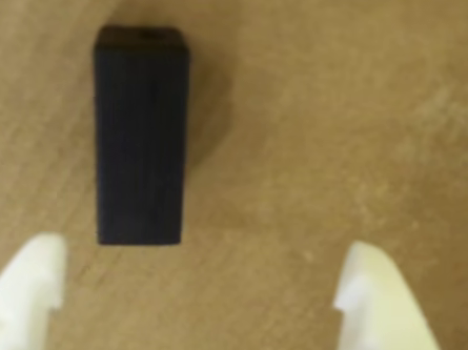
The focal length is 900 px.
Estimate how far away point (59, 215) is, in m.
0.197
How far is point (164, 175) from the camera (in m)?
0.173
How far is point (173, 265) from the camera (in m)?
0.205
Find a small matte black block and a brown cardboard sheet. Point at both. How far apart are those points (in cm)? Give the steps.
Small matte black block: pixel (142, 134), depth ≈ 17.0 cm
Brown cardboard sheet: pixel (357, 53), depth ≈ 19.3 cm
Difference across the image ≈ 4.8 cm
Depth difference = 19.3 − 17.0 = 2.3 cm
Straight-line distance = √(difference across the image² + depth difference²) = √(4.8² + 2.3²) = 5.3 cm
